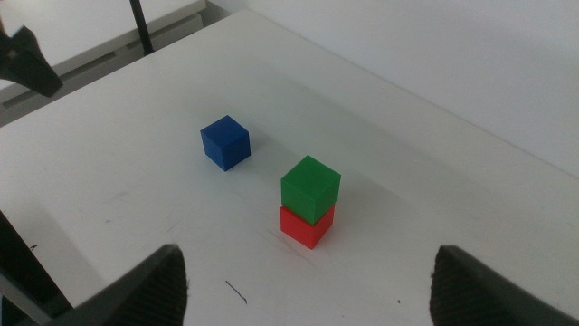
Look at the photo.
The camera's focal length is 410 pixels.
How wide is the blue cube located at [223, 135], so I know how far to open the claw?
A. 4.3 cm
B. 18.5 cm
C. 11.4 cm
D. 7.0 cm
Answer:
D.
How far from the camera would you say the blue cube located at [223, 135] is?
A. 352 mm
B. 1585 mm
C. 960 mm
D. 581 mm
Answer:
D.
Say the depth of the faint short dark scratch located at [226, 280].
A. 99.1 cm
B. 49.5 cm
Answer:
B.
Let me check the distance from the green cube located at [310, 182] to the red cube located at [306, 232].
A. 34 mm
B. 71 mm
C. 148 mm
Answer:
B.
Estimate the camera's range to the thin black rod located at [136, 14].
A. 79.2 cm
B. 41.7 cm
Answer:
A.
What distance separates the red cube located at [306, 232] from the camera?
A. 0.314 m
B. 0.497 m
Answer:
B.
